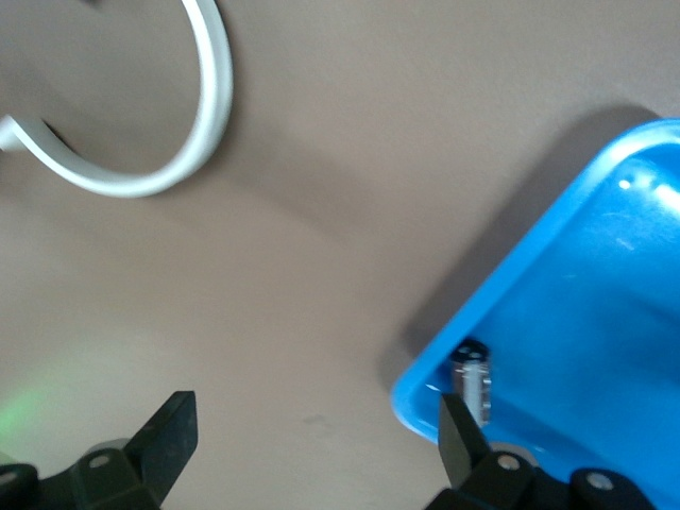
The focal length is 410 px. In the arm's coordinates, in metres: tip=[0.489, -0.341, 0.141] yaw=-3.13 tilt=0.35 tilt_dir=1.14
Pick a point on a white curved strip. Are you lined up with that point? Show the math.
White curved strip: pixel (19, 133)
Going straight down, the gripper lands at: (359, 264)
Gap right in the picture ≈ -0.224 m
Gap up in the picture ≈ 0.097 m
Picture right, in the arm's axes = (cos(yaw), sin(yaw)) = (cos(-3.13), sin(-3.13)) = (-1.000, -0.012)
Picture up, in the arm's axes = (-sin(yaw), cos(yaw)) = (0.012, -1.000)
Move = gap right × picture right + gap up × picture up = -0.224 × (-1.000, -0.012) + 0.097 × (0.012, -1.000) = (0.225, -0.094) m
New position = tip + move = (0.489, -0.341) + (0.225, -0.094) = (0.714, -0.435) m
Length of the move = √(0.225² + (-0.094)²) = 0.244 m
Lined up (within 0.02 m)? 0.244 ≥ 0.02, so no
